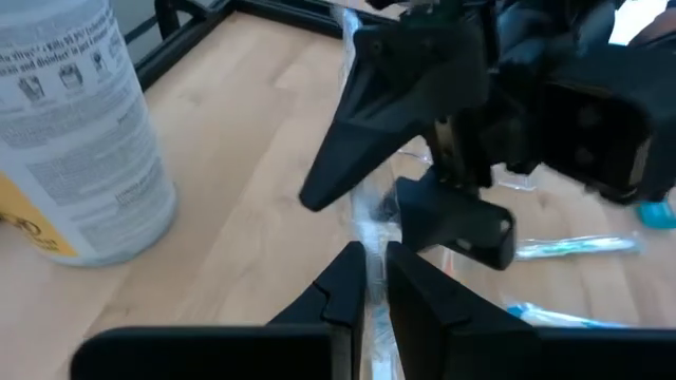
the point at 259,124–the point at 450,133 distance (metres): 0.27
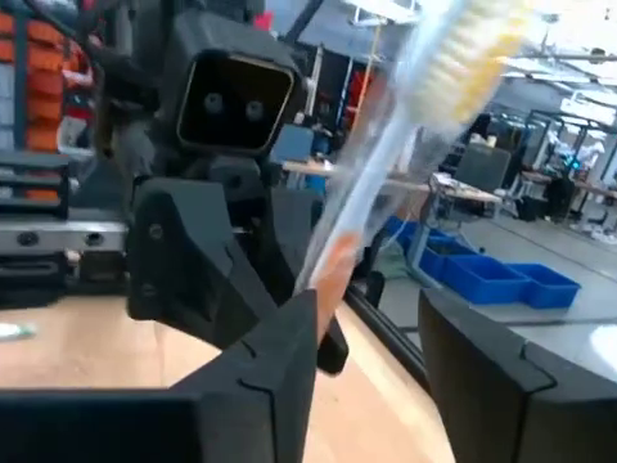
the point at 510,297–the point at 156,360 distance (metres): 3.14
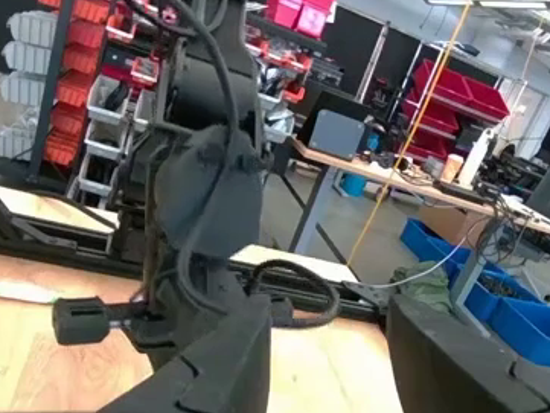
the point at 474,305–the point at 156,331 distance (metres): 3.11
